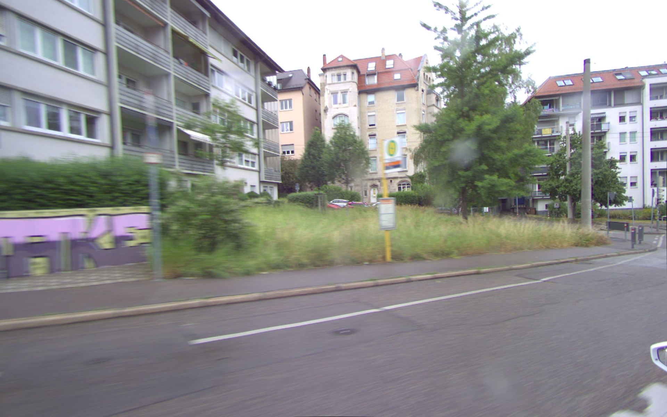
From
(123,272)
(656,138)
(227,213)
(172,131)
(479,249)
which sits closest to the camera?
(123,272)

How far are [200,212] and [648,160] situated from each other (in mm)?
62368

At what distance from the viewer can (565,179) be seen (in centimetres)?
3946

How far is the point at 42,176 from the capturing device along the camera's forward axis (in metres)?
7.24

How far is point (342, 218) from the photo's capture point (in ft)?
52.0

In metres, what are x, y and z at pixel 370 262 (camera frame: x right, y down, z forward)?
(0.97, 1.38, 9.52)

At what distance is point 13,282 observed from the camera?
6.33 meters

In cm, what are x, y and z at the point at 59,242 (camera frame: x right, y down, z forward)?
(-556, 61, 689)

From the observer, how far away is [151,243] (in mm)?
7478

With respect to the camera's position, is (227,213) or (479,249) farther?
(479,249)

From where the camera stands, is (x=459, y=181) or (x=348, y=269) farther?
(x=459, y=181)

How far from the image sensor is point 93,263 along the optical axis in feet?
23.6

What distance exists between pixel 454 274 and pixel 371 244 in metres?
2.42

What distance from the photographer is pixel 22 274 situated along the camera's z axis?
21.5 ft

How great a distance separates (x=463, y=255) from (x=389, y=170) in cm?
411

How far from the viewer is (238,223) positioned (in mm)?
9273

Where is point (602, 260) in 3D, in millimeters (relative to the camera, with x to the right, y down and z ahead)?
(9186, 1617, 11776)

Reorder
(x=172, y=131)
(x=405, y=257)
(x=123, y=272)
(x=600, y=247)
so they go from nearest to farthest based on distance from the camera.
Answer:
(x=123, y=272) < (x=405, y=257) < (x=600, y=247) < (x=172, y=131)

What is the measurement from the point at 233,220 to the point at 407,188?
44142 millimetres

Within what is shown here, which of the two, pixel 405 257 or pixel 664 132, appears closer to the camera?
pixel 405 257

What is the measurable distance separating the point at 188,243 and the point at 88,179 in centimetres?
268

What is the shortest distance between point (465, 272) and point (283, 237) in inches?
191

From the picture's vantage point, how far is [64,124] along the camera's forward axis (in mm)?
14838
